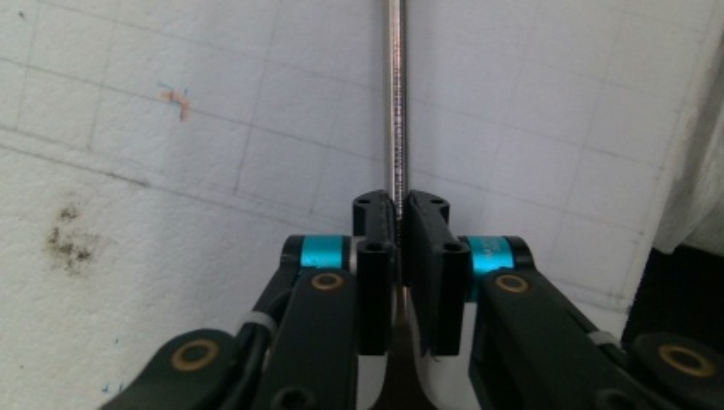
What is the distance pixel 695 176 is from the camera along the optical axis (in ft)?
0.35

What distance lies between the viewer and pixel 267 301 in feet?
0.23

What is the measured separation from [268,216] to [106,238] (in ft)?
0.17

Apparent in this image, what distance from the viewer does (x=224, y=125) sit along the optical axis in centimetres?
11.0

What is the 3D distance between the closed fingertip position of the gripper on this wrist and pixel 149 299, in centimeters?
7.9

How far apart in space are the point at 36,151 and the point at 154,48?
49 millimetres

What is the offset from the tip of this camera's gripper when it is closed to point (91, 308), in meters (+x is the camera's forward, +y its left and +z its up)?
(0.002, 0.094, -0.025)

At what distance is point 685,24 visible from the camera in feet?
0.34

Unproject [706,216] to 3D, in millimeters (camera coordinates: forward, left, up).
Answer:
(110, -103, -3)

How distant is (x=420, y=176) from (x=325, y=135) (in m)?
0.03

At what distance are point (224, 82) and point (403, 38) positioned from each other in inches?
2.12

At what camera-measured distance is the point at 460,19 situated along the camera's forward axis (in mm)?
105

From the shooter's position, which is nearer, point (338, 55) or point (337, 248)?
point (337, 248)

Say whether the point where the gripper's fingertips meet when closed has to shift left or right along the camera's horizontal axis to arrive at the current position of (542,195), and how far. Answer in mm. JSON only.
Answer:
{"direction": "right", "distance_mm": 43}

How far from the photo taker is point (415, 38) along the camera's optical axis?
0.347 ft

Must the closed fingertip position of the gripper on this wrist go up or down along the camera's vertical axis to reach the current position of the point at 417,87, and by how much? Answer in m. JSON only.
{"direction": "up", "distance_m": 0.041}

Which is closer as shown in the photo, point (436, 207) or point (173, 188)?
point (436, 207)

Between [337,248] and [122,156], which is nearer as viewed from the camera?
[337,248]

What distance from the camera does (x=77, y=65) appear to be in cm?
11.0

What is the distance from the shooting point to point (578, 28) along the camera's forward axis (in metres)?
0.10

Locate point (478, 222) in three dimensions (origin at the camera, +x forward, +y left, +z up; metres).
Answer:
(0.108, -0.034, -0.005)

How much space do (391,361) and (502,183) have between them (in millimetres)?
58

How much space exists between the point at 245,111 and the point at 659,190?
12.3cm

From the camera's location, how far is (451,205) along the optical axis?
0.11 meters

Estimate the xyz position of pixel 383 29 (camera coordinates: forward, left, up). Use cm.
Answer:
(10.6, -0.6, 5.0)
